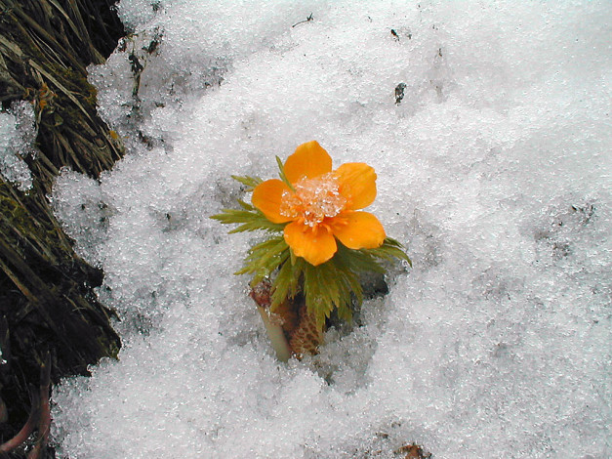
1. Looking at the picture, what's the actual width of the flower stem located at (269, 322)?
0.5 cm
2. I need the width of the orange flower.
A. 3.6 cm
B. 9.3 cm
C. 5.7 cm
A
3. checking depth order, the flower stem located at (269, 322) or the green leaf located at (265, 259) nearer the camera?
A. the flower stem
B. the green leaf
B
